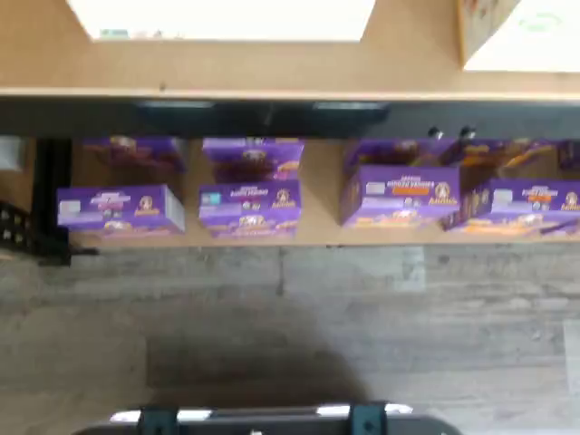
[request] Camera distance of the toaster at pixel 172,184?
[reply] Can't see any toaster
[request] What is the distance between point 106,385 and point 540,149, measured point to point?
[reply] About 85.0 cm
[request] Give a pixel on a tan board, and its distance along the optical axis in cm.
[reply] 272,68, 29.1 cm
